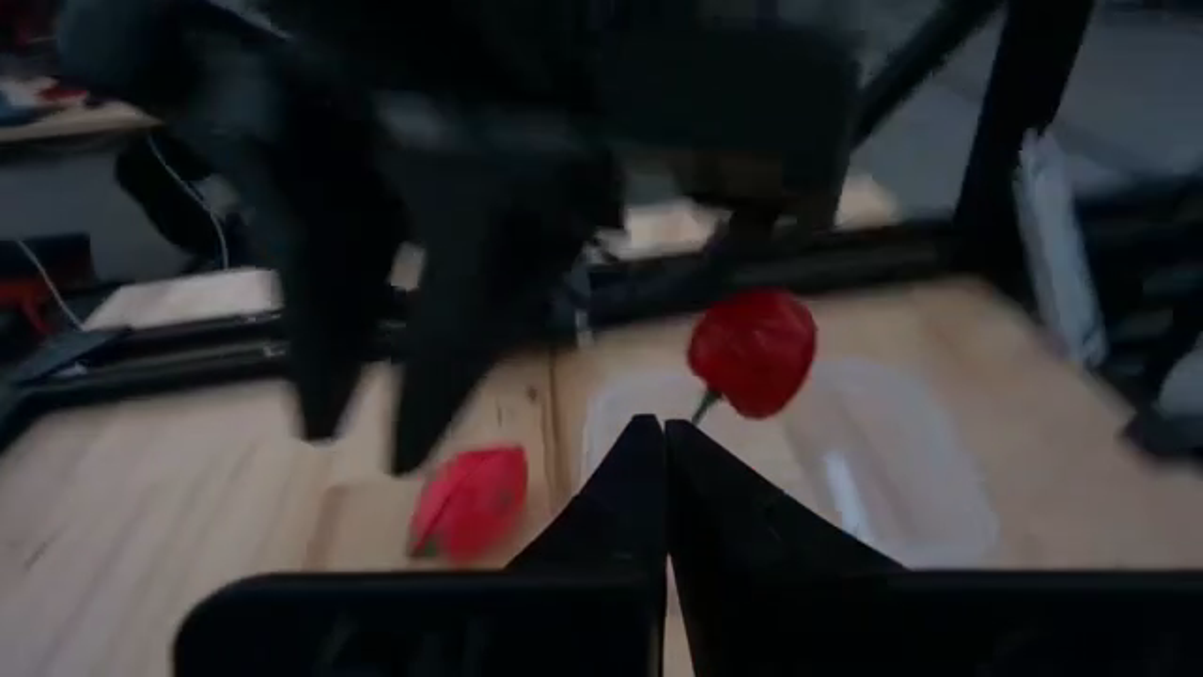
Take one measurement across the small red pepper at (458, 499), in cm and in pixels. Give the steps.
Physical size ≈ 5.0 cm
Edges: (421, 495), (522, 508)
Size in the image = sqrt((522 - 421)^2 + (508 - 495)^2) = 102 px
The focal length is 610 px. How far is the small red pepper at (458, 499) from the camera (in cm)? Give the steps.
Depth = focal length * physical size / size in the image = 610 * 5.0 / 102 = 29.9 cm
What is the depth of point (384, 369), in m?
0.449
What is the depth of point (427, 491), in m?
0.300
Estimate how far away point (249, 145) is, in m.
0.125
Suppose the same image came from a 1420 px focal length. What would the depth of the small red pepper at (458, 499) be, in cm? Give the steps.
Depth = focal length * physical size / size in the image = 1420 * 5.0 / 102 = 69.6 cm
